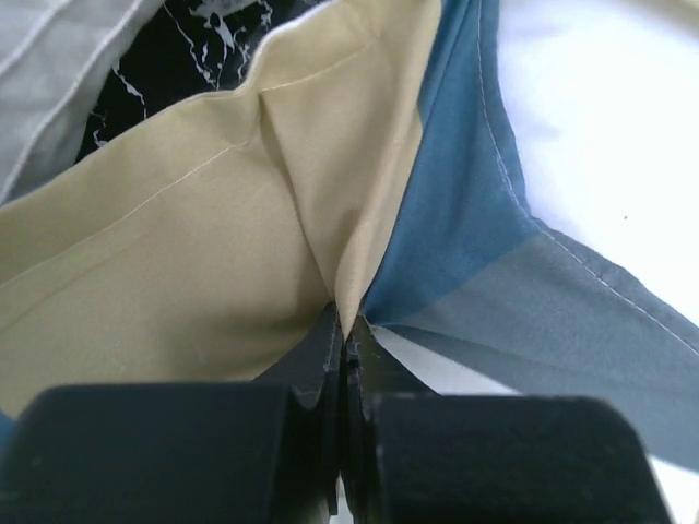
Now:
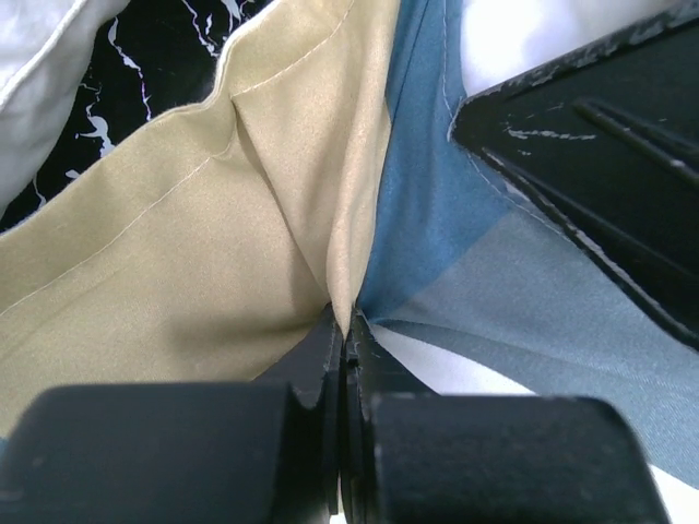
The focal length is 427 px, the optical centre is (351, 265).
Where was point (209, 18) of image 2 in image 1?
[204, 47]
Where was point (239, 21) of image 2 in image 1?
[233, 49]
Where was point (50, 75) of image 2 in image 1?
[69, 117]
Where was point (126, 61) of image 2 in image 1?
[129, 89]
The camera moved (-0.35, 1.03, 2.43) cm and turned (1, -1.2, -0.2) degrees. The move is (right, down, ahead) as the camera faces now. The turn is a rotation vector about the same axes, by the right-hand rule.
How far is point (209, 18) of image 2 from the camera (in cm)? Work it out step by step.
Match in image 1: (204, 47)
Lens distortion: small
With the camera's turn undone = (204, 47) rotated by (-1, 1.2, 0.2) degrees = (216, 57)
Shift in y = 57 - 18 = 39 px
Pixels from centre = 57 - 265 = -208 px
Depth = (focal length * move down - pixels from centre * move ahead) / shift = (427 * 1.03 - (-208) * 2.43) / 39 = (439.81 - (-505.44)) / 39 = 945.25 / 39 = 24.2 cm
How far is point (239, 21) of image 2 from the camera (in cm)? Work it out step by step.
Match in image 1: (233, 49)
Lens distortion: small
With the camera's turn undone = (233, 49) rotated by (-1, 1.2, 0.2) degrees = (244, 59)
Shift in y = 59 - 21 = 38 px
Pixels from centre = 59 - 265 = -206 px
Depth = (focal length * move down - pixels from centre * move ahead) / shift = (427 * 1.03 - (-206) * 2.43) / 38 = (439.81 - (-500.58)) / 38 = 940.39 / 38 = 24.7 cm
